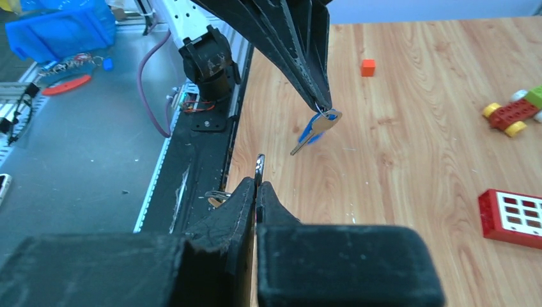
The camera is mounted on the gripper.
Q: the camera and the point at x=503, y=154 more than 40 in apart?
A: no
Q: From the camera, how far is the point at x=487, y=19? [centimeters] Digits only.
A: 65.0
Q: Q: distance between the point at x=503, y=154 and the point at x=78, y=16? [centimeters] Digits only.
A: 94.7
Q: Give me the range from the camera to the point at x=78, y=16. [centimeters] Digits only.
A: 66.4
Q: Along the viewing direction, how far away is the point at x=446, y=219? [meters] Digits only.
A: 0.406
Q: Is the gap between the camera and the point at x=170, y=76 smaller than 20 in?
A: no
